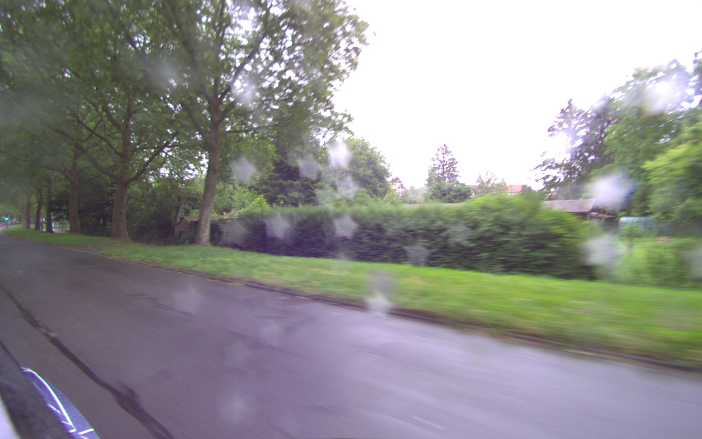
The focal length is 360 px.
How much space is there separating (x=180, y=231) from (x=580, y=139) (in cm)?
5555

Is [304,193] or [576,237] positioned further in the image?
[304,193]

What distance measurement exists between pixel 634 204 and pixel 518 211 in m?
36.8

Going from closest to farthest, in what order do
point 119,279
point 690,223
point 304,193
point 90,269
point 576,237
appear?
point 119,279 → point 90,269 → point 576,237 → point 690,223 → point 304,193

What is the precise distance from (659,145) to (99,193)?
6110 centimetres

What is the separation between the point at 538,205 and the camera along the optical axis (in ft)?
41.5

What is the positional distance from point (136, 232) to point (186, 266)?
30921 mm

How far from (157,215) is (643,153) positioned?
43.2 meters

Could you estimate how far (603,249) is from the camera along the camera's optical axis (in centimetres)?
1352

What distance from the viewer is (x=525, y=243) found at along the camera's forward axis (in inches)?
472

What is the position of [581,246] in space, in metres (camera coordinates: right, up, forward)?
(8.19, -0.95, 12.68)

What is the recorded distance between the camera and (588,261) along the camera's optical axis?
13292 mm

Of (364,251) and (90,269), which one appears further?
(364,251)

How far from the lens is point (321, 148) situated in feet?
70.5

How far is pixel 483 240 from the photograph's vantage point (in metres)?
12.8

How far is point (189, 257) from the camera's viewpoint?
1238 centimetres

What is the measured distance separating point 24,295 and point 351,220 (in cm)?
1191

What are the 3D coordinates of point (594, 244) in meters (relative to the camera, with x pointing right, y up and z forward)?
(8.98, -0.92, 13.15)

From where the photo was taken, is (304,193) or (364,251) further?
(304,193)

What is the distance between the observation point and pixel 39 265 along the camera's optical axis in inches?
497

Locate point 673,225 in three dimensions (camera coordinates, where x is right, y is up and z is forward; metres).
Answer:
(29.21, -0.59, 32.48)

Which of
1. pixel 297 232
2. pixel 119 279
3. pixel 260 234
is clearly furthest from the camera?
pixel 260 234

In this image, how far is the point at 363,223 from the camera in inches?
656
